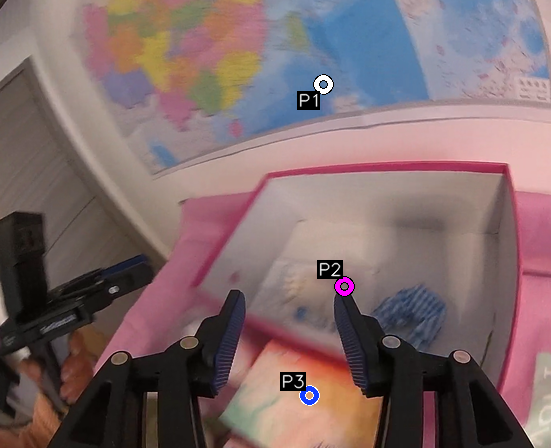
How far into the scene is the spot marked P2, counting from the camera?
About 258 millimeters

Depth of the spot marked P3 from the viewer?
About 142 millimeters

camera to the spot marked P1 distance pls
About 224 millimeters

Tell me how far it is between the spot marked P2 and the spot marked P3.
About 138 millimeters

